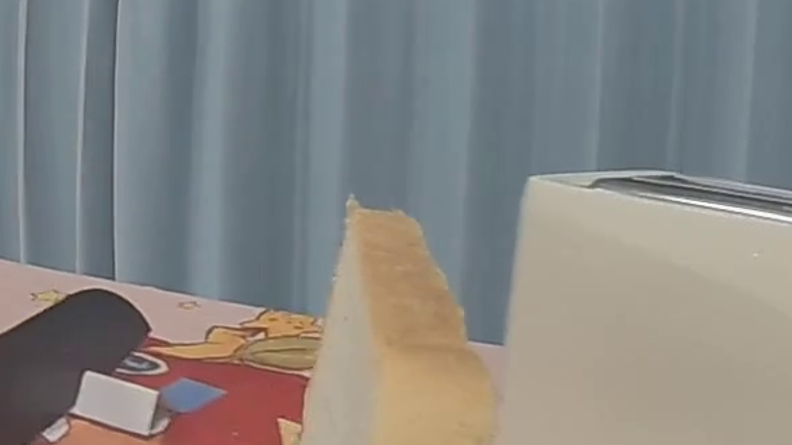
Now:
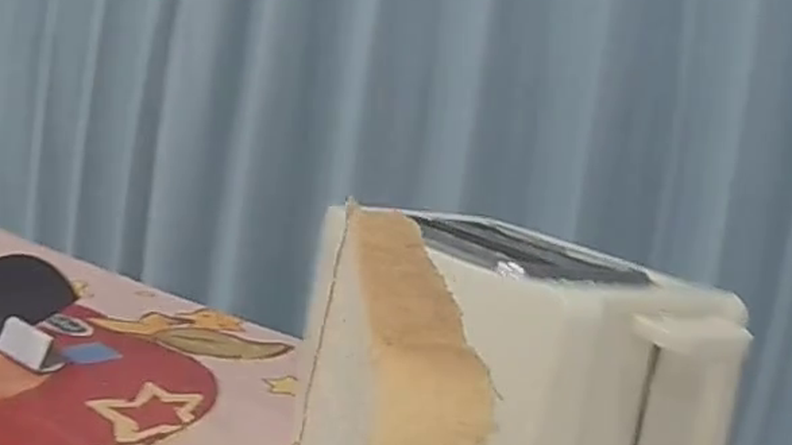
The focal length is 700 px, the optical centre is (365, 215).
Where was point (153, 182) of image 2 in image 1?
[112, 178]
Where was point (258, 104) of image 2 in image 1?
[225, 78]
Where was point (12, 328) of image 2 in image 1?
[91, 385]
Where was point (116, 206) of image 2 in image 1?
[72, 210]
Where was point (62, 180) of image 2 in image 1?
[3, 187]
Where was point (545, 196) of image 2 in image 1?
[551, 134]
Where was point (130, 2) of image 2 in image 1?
out of view
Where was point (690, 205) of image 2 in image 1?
[701, 125]
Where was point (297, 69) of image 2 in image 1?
[264, 36]
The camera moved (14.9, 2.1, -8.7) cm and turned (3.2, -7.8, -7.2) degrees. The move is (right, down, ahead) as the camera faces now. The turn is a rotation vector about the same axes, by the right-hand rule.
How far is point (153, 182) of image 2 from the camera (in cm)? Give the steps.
Match in image 1: (112, 178)
Lens distortion: too large to triangulate
Depth by eye ≈ 141.4 cm
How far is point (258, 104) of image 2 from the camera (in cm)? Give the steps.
Match in image 1: (225, 78)
Lens distortion: small
Corrected for the turn = (225, 78) rotated by (-3.2, 7.8, 7.2) degrees = (338, 110)
Parallax in x = 338 - 258 = 80 px
Pixels from centre = 338 - 365 = -27 px
Depth = (focal length * move right - pixels from centre * move ahead) / parallax = (700 * 14.9 - (-27) * (-8.7)) / 80 = (10430 - 234.9) / 80 = 10195.1 / 80 = 127.4 cm
